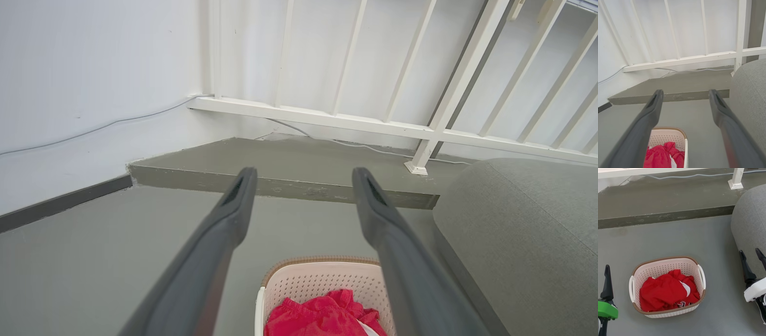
Input: Please verify whether the lens is less than 92 centimetres from the basket near (320, 277). Answer yes or no.
Output: Yes.
Input: Please verify whether the lens is less than 60 centimetres from the white railing near (355, 122). Answer yes or no.
Output: No.
Input: Please verify whether the lens is less than 120 centimetres from the surface at (408, 67). Answer yes or no.
Output: Yes.
Input: Please verify whether the lens is less than 50 centimetres from the surface at (541, 17). Answer yes or no.
Output: No.
Input: Please verify whether the lens is less than 95 centimetres from the surface at (93, 213). Answer yes or no.
Output: Yes.
Input: Please verify whether the lens is less than 50 centimetres from the surface at (317, 203). Answer yes or no.
Output: No.
